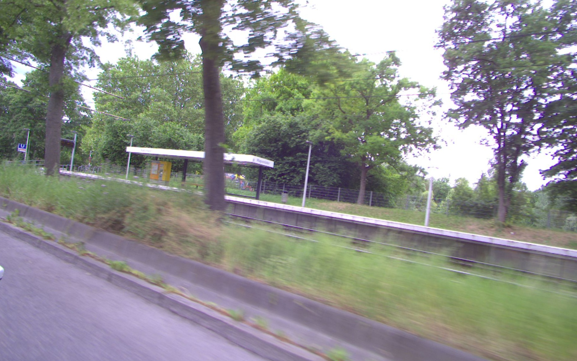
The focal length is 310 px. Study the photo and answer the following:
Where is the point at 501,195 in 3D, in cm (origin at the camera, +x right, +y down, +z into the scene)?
(1186, 78, 1697)

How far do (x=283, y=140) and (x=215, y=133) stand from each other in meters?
19.2

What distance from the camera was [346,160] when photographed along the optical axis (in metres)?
24.0

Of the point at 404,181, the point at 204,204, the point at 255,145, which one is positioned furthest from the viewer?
the point at 404,181

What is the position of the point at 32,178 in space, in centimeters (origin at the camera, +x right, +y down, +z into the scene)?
(-656, -3, 807)

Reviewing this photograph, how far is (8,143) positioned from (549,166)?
2713 inches

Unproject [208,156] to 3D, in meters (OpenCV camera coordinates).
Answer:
(-1.68, -0.48, 6.54)

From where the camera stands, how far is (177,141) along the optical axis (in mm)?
32783

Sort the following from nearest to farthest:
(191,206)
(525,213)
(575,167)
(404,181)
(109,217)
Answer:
(109,217) → (191,206) → (575,167) → (525,213) → (404,181)

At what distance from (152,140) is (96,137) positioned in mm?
14935

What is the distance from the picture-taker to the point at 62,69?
1111 centimetres

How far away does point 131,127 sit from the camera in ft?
118

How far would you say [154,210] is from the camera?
5.09 metres

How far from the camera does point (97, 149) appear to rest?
38.5m

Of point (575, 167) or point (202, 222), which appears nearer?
point (202, 222)

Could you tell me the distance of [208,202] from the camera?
657 centimetres

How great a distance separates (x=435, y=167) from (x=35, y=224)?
16.3 m

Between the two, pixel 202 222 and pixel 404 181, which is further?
pixel 404 181

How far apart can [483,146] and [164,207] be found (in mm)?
17684

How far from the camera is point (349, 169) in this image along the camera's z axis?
27116mm

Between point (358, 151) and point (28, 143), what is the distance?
4140cm

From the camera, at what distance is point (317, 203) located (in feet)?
76.0

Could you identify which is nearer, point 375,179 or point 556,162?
point 556,162
